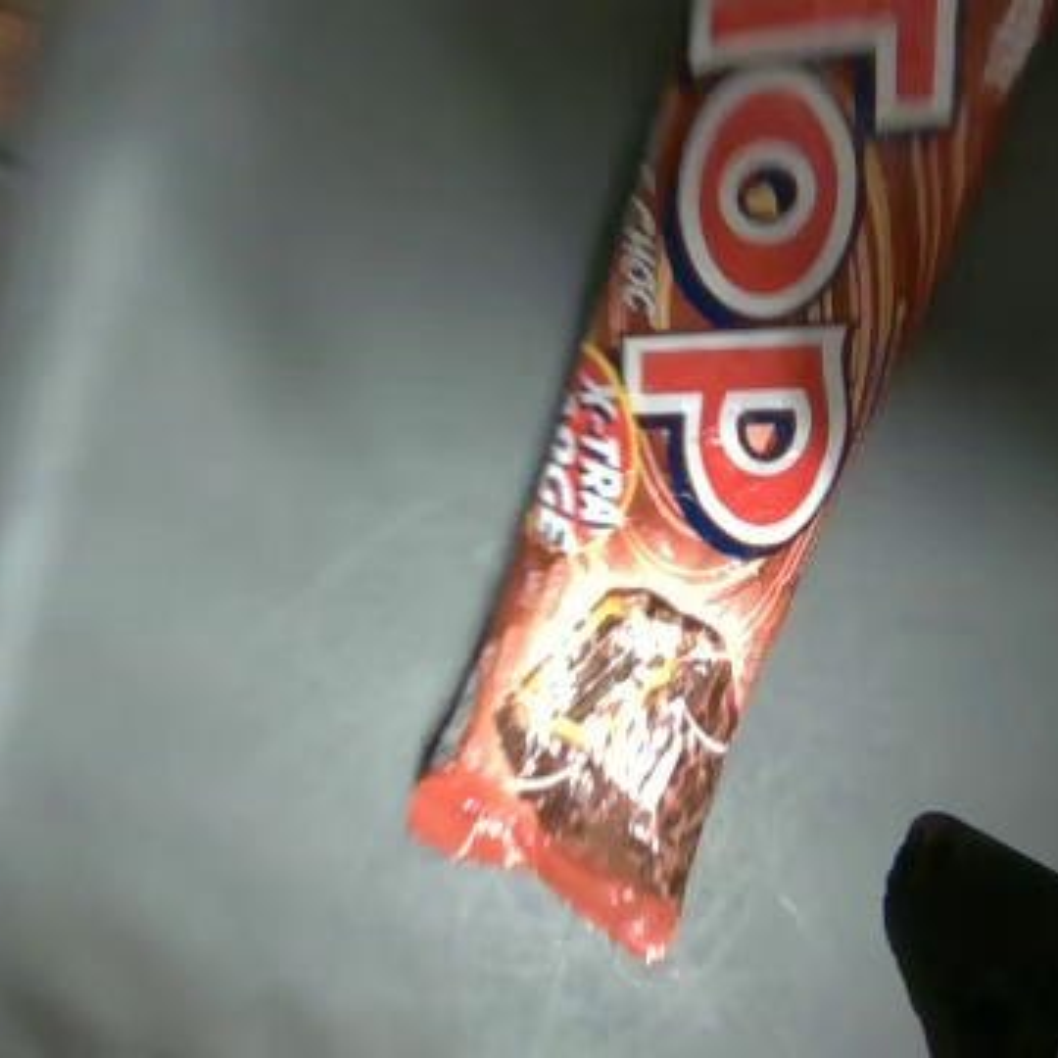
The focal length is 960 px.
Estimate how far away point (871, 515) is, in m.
0.15
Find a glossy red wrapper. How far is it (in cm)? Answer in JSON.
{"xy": [827, 116], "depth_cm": 12.8}
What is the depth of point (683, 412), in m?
0.14
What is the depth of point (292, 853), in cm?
19.0
